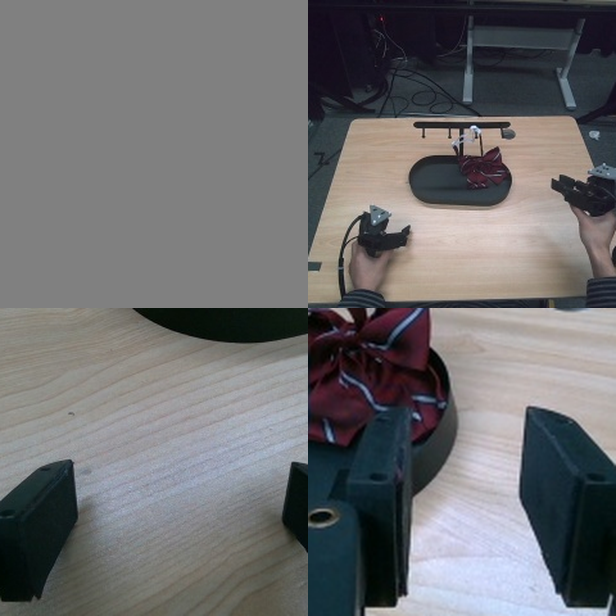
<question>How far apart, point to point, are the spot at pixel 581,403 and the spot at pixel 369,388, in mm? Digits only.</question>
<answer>147</answer>
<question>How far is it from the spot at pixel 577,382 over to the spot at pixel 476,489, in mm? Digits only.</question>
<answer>109</answer>
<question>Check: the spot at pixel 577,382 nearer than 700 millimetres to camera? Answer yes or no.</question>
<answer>Yes</answer>
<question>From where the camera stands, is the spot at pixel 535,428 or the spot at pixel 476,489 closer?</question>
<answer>spot at pixel 535,428</answer>
